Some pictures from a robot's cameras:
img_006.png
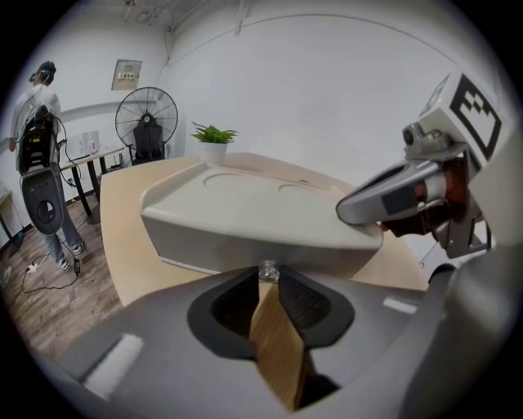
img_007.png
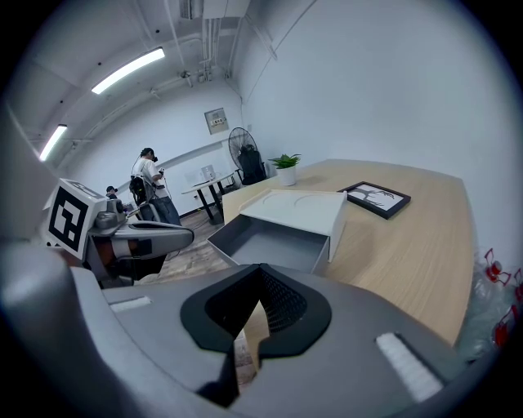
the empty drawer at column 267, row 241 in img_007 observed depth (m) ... 0.288
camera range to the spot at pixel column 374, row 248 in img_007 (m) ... 0.184
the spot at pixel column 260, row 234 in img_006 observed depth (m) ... 0.087
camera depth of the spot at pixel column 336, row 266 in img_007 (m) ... 0.189
